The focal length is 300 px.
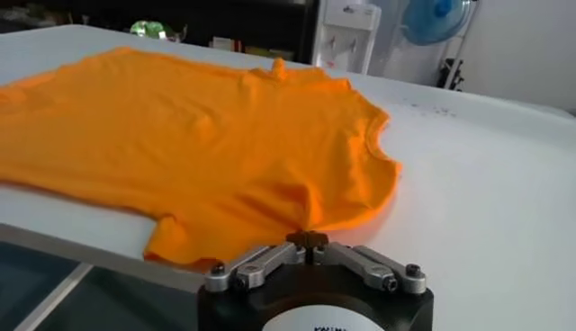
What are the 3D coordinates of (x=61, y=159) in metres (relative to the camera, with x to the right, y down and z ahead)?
(-0.233, -0.009, 0.299)

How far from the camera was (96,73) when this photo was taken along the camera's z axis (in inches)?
19.84

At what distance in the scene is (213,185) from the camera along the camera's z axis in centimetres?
29.4

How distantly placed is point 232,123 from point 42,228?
23.5 cm

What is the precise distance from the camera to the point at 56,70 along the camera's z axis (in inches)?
18.98

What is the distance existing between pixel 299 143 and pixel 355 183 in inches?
4.08

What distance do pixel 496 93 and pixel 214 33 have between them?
5.913 feet

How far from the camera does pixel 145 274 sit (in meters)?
0.220

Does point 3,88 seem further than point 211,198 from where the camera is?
Yes

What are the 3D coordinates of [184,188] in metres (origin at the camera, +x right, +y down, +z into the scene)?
(-0.103, 0.019, 0.286)

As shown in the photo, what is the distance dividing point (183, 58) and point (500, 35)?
180.7 centimetres

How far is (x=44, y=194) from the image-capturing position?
0.260 metres

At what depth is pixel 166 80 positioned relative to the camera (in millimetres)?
510

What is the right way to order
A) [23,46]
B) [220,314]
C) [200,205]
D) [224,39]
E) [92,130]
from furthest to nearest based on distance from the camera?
[224,39], [23,46], [92,130], [200,205], [220,314]

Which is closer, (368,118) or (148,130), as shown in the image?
(148,130)

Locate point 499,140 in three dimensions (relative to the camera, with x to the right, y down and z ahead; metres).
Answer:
(0.330, -0.044, 0.468)

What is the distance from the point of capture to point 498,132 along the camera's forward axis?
19.37 inches

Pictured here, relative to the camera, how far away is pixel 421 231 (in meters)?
0.274

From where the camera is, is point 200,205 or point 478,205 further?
point 478,205

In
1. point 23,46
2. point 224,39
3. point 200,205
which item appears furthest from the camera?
point 224,39

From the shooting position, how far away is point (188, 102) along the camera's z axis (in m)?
0.443

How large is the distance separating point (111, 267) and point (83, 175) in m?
0.111

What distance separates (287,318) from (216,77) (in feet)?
1.661
